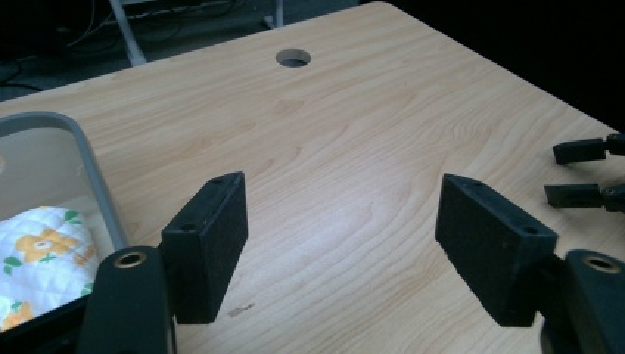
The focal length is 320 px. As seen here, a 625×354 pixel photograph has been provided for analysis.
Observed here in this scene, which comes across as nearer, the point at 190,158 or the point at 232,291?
the point at 232,291

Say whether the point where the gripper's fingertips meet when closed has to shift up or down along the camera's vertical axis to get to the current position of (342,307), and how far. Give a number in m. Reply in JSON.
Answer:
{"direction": "down", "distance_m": 0.089}

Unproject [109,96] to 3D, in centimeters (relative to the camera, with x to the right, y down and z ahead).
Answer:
(-23.8, -9.5, 37.2)

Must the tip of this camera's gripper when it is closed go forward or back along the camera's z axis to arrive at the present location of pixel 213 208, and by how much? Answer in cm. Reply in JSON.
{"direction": "back", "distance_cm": 3.6}

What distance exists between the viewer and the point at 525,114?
1.298ft

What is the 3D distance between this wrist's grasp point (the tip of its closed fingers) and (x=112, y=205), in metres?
0.142

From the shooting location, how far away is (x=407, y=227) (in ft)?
0.930

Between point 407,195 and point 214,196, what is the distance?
252mm

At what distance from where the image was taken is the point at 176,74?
40.7 cm

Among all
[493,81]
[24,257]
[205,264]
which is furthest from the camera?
[493,81]

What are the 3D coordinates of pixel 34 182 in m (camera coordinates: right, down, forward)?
(-0.216, 0.004, 0.247)

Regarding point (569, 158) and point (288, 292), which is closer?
point (288, 292)

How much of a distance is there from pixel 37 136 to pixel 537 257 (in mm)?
297

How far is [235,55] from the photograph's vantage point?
0.442 m

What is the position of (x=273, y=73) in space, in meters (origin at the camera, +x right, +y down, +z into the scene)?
(-0.052, -0.137, 0.421)

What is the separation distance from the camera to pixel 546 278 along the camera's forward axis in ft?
0.215

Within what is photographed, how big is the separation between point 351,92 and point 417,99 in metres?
0.084

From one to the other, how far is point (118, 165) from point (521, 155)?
16.53 inches

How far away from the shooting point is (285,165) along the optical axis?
321 mm

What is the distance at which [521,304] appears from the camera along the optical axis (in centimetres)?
7.0

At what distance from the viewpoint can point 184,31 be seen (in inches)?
68.34

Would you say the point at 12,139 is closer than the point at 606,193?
Yes

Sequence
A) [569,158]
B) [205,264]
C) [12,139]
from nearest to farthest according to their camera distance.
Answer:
[205,264] → [12,139] → [569,158]

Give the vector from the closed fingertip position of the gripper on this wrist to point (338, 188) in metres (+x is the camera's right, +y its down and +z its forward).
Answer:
(0.015, 0.003, 0.194)

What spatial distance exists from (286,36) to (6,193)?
382 millimetres

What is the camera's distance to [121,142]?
1.080 feet

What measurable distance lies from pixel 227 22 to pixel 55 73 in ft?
2.905
